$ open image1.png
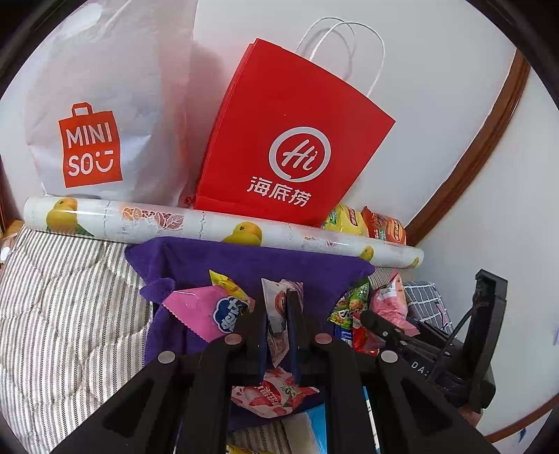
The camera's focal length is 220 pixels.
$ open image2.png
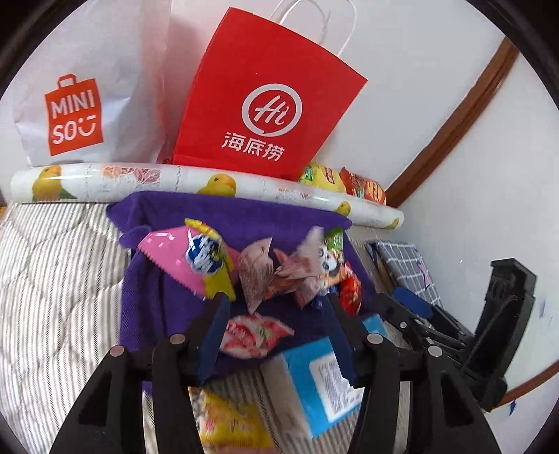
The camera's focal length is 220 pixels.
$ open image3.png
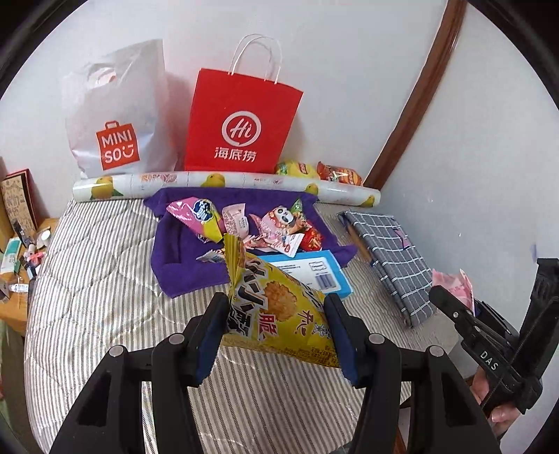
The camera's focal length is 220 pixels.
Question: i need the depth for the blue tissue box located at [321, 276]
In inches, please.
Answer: about 12.4 in

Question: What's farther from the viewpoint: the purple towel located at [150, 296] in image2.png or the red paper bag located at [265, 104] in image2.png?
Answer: the red paper bag

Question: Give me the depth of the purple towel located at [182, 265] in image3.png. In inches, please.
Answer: about 11.0 in

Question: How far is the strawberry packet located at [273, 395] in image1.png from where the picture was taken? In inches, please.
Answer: about 6.4 in

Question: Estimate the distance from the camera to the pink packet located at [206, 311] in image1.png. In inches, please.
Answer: about 6.7 in

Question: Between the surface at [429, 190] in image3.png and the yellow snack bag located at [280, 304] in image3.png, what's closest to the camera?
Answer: the yellow snack bag located at [280, 304] in image3.png

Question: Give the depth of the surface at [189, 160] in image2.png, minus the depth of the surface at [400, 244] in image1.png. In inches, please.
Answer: -7.5 in

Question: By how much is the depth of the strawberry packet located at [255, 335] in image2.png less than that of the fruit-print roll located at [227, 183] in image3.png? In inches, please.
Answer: 10.3 in

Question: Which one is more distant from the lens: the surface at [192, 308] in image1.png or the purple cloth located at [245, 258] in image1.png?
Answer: the purple cloth located at [245, 258] in image1.png

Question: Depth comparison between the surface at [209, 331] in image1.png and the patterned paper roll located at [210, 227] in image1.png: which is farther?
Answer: the patterned paper roll located at [210, 227] in image1.png

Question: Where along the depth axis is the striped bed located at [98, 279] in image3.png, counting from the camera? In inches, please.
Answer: about 9.7 in

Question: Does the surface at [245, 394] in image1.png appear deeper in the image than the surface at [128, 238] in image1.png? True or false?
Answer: false

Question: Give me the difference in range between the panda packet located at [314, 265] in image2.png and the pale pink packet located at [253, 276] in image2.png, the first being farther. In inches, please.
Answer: about 1.8 in

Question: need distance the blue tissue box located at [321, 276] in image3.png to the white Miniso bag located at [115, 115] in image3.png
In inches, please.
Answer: about 18.3 in

